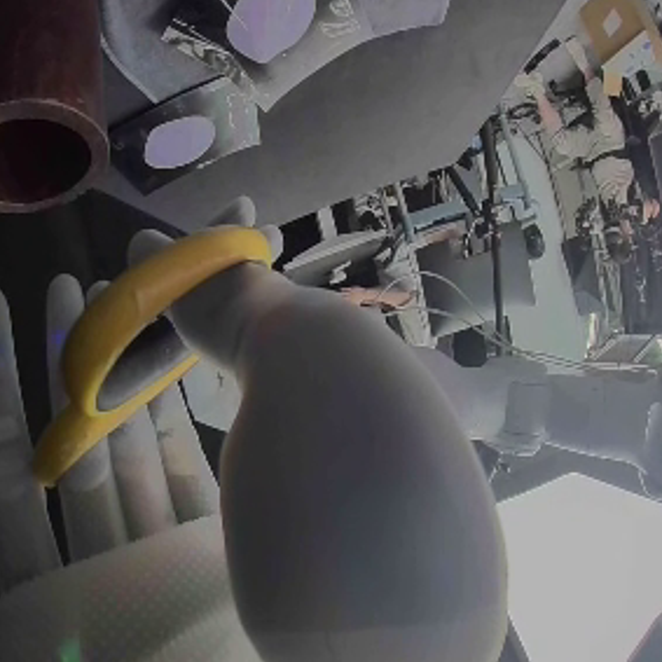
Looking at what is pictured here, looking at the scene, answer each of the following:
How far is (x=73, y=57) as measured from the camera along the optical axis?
91 mm

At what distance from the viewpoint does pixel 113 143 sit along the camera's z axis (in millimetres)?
254

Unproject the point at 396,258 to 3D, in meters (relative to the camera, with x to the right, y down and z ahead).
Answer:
(0.310, -0.268, 1.473)

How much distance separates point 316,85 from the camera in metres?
0.33

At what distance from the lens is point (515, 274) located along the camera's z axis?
1377 millimetres

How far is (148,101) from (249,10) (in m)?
0.12

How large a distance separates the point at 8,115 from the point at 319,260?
5.191 ft

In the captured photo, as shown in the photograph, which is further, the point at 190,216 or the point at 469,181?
the point at 469,181

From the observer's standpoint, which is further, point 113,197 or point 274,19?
point 113,197

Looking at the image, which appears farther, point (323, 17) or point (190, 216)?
point (190, 216)

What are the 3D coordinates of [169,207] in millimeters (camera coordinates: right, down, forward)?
(-247, -164, 440)

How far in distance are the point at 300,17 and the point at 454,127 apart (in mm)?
388

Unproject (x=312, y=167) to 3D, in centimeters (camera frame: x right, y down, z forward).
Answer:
(-2.3, -21.9, 50.8)

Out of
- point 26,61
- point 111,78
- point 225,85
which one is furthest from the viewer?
point 225,85

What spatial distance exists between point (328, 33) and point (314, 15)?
29 mm

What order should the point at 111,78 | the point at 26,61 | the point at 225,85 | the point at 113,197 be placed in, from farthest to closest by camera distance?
the point at 113,197, the point at 225,85, the point at 111,78, the point at 26,61

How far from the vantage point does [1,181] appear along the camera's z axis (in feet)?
0.33

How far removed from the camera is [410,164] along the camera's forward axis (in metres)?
0.62

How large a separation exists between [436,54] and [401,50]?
0.176 ft

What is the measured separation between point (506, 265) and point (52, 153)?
5.207 ft

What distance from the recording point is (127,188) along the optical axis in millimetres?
342

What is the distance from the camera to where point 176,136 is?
0.970 ft

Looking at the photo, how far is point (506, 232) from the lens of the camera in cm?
138.6
